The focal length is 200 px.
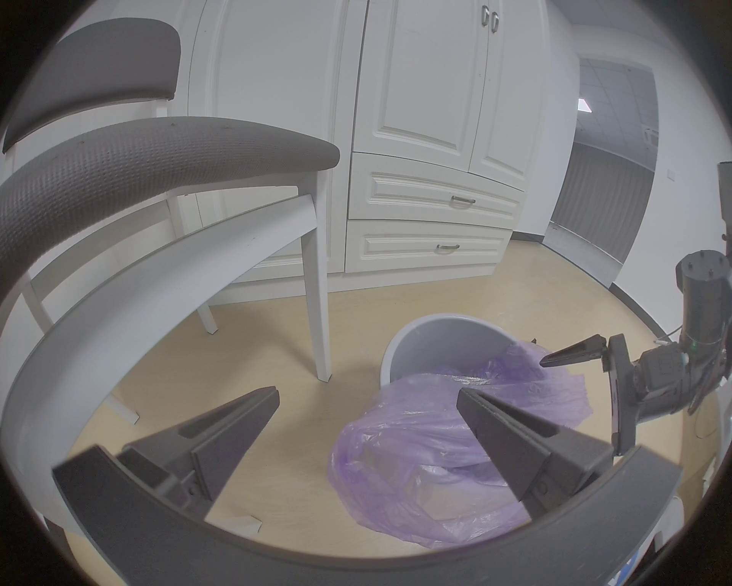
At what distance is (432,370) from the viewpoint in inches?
11.21

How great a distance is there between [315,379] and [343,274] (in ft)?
1.168

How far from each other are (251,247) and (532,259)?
181.9 cm

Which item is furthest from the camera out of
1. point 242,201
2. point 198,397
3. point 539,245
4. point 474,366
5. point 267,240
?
point 539,245

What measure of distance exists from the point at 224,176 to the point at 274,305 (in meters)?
0.594

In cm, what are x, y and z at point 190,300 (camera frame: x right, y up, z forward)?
(-9.8, -0.4, 8.8)

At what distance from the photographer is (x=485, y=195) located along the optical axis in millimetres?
613

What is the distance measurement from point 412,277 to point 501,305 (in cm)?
40.4

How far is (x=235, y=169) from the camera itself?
75mm

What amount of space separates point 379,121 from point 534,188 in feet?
6.034

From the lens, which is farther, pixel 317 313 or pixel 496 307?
pixel 496 307

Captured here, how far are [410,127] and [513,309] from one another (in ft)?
2.558

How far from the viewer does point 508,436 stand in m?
0.050

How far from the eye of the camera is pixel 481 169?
21.69 inches

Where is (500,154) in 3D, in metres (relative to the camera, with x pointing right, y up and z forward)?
(0.488, 0.501, 0.533)

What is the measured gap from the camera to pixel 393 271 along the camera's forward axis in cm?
71.9

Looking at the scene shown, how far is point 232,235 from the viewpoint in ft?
0.373

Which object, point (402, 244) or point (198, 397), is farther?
point (402, 244)

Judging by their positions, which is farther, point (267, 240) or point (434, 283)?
point (434, 283)

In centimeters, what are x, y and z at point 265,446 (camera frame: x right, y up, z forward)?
(-18.8, -28.7, 28.8)

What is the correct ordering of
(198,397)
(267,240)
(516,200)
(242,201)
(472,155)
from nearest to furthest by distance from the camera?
(267,240)
(198,397)
(242,201)
(472,155)
(516,200)

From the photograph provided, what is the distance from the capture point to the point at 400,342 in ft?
0.753

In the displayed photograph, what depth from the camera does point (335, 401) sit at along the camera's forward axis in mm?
388
